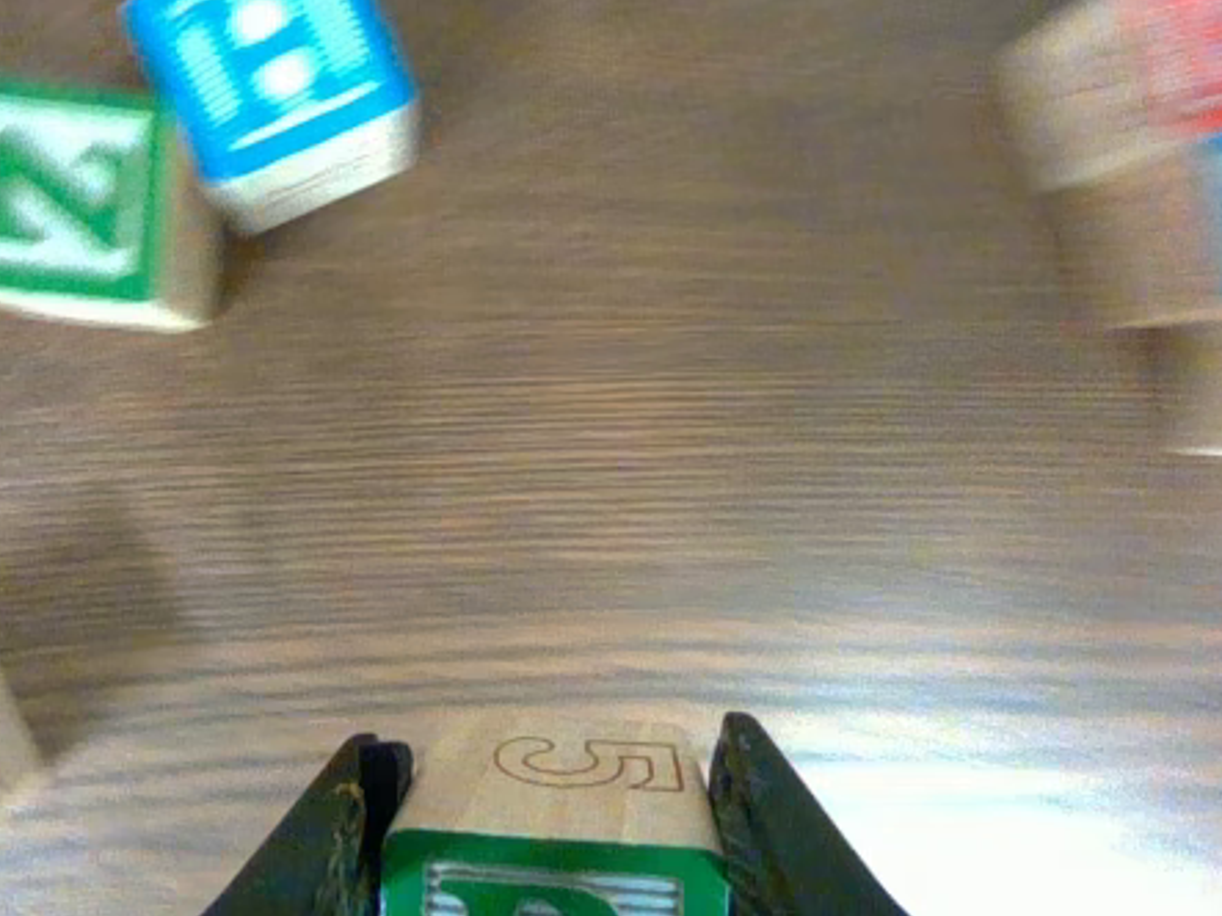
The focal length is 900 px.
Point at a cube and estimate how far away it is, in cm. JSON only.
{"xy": [263, 40], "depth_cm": 12.8}
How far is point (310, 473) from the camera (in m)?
0.16
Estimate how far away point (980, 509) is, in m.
0.18
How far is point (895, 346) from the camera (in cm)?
17.3
